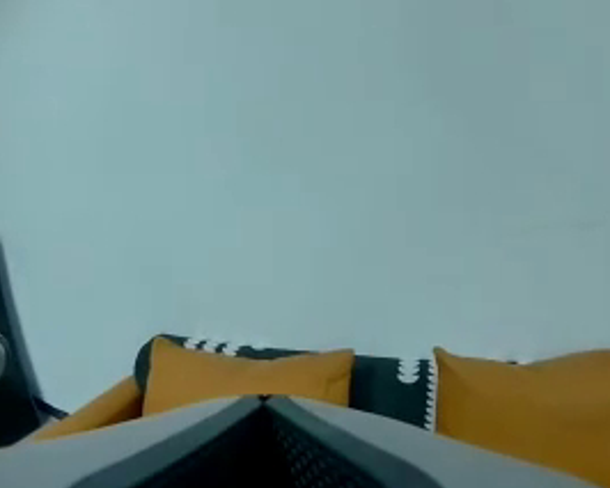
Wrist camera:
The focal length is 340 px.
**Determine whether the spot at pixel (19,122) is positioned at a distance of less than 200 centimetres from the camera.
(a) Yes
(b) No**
a

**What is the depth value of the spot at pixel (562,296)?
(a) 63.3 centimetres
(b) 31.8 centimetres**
a

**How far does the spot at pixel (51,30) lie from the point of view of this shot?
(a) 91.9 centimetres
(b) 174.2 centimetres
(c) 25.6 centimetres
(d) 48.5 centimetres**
a

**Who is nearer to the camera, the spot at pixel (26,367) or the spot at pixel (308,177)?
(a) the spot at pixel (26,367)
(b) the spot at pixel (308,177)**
b

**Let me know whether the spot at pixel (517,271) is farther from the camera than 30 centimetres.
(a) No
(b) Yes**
b

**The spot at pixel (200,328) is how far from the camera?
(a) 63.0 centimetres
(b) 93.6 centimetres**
b

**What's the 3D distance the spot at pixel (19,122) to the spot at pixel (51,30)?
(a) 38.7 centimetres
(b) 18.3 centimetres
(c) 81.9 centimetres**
a

